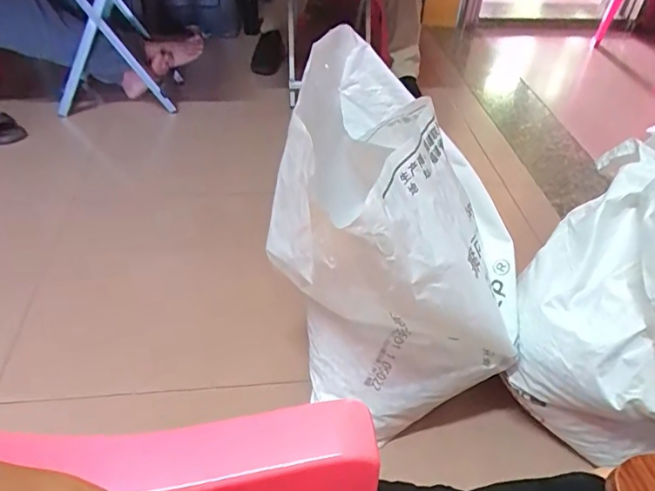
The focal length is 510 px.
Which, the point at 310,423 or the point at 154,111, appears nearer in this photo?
the point at 310,423

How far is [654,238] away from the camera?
2.097 feet

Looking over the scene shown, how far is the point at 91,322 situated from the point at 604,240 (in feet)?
4.722

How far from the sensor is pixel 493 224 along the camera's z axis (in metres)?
0.811

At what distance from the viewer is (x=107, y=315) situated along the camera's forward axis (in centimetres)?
163.7

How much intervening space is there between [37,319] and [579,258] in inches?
60.47

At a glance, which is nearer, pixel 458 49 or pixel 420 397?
pixel 420 397

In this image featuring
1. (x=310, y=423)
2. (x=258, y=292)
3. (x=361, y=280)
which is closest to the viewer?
(x=310, y=423)

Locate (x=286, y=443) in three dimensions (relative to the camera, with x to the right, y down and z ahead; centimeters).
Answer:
(-3.0, 14.5, 37.3)

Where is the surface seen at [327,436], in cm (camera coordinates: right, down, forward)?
(0.0, 14.1, 37.6)

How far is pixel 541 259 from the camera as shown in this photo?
2.723 feet

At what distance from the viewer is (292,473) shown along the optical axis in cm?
36.1

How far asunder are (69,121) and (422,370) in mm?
1284

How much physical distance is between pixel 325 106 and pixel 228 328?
0.661 meters

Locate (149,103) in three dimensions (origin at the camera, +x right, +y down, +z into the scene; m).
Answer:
(-0.576, -0.460, 1.644)

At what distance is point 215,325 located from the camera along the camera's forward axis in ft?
4.239

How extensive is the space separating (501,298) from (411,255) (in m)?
0.305

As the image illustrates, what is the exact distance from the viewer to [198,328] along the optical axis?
51.53 inches

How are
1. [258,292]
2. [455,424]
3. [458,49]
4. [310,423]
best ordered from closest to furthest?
[310,423]
[455,424]
[258,292]
[458,49]

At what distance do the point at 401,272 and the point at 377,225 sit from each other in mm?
77

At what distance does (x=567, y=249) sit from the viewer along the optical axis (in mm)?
789

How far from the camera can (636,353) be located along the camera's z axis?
2.259 ft

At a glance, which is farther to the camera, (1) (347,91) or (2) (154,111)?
(2) (154,111)
